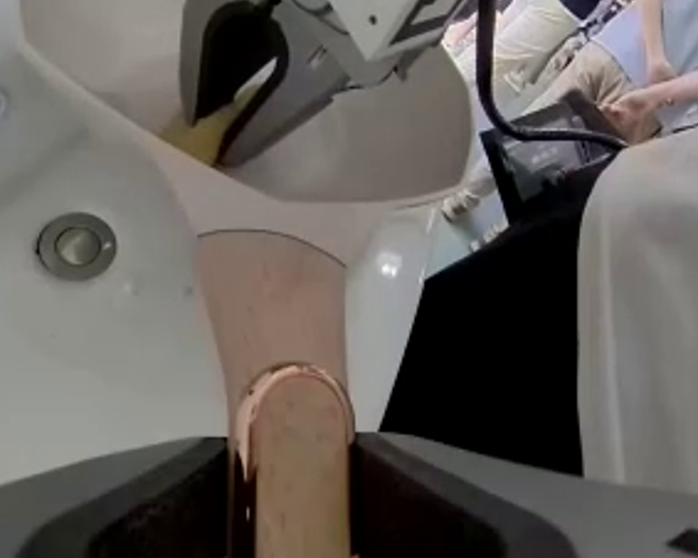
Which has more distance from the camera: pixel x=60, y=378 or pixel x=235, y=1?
pixel x=60, y=378

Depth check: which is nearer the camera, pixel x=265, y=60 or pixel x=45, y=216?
pixel x=265, y=60

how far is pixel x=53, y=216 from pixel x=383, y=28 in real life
27.6 cm

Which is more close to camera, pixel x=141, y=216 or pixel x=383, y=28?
pixel x=383, y=28

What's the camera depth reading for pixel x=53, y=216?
23.1 cm

